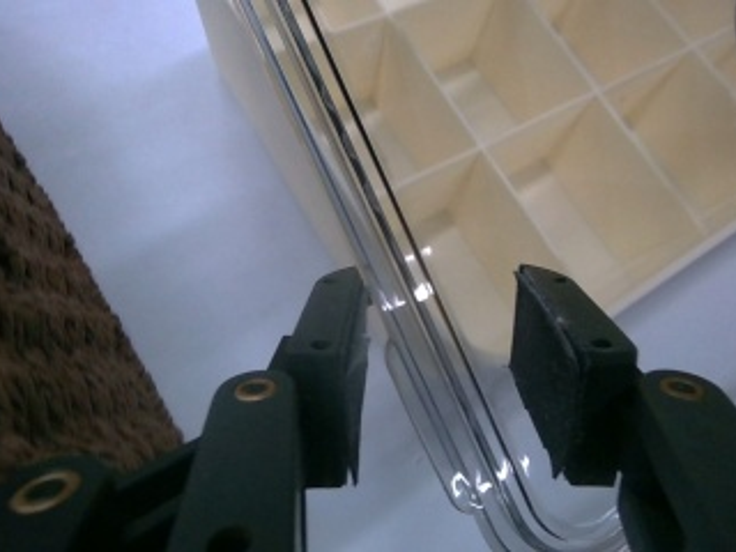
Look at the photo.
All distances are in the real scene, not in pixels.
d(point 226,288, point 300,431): 136 mm
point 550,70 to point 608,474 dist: 177 mm
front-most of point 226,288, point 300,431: Point 300,431
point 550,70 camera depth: 203 mm
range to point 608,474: 75 mm
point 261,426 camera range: 62 mm
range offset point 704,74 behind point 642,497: 136 mm
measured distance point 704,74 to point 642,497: 207 mm
